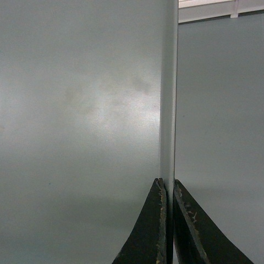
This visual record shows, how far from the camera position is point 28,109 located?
13.5 cm

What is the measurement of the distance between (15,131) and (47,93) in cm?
3.0

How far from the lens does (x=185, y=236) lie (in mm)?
71

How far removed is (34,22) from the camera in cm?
14.7

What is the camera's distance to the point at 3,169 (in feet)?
0.432

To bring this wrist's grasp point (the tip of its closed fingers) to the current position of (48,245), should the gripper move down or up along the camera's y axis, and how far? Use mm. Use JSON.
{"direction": "down", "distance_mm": 35}

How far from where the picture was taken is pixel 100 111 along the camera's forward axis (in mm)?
122

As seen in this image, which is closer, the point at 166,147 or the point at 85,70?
the point at 166,147

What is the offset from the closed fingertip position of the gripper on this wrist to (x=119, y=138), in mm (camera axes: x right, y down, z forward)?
(-21, -21, 16)

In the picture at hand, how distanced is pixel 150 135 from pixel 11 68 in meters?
0.101

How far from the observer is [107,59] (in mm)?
127

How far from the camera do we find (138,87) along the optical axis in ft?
0.391

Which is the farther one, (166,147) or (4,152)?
(4,152)

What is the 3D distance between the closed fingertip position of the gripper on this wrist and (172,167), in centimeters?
1.3

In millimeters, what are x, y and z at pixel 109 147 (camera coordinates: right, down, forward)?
(-12, 8, 117)

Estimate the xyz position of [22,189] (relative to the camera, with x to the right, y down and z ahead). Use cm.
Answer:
(-6.2, 3.2, 12.7)

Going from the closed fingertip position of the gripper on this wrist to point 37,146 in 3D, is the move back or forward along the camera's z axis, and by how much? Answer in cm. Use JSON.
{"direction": "forward", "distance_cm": 2.8}

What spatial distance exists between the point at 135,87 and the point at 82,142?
4.2cm

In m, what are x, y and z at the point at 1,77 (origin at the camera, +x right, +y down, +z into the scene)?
(-0.083, -0.035, 0.145)

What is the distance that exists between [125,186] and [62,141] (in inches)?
1.72

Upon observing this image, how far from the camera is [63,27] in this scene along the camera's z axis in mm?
140

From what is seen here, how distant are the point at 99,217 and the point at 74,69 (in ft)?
0.276

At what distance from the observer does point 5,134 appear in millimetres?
136

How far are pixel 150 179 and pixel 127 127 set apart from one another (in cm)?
2.9

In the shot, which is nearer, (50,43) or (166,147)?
(166,147)
